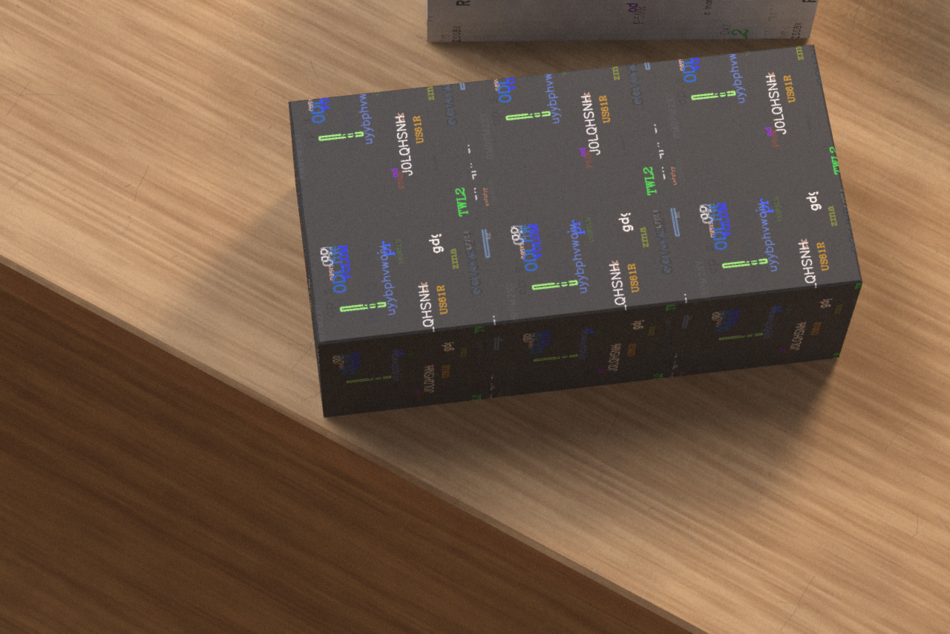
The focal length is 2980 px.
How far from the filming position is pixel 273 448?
1727 mm

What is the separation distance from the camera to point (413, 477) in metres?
1.032

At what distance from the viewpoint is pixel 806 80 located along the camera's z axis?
1.025 m

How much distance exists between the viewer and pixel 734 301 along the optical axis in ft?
3.263

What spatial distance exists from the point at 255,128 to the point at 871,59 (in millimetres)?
229

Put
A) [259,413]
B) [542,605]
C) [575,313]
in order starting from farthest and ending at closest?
[542,605] > [259,413] > [575,313]

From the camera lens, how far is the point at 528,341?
3.288 feet

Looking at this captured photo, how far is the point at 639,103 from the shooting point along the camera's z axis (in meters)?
1.020

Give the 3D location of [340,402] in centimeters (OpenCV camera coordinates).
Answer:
(-4.6, 2.9, 102.8)

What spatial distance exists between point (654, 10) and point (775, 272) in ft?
0.446

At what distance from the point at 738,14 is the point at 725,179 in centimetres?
10.2

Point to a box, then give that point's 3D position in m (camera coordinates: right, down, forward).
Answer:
(572,229), at (0.033, -0.029, 1.000)

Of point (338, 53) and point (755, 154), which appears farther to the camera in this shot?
point (338, 53)

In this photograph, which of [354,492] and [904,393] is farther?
[354,492]

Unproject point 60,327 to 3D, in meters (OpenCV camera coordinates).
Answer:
(-0.244, 0.006, 1.756)

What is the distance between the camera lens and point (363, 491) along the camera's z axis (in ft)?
5.632

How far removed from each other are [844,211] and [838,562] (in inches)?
4.74

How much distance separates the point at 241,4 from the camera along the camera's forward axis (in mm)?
1108
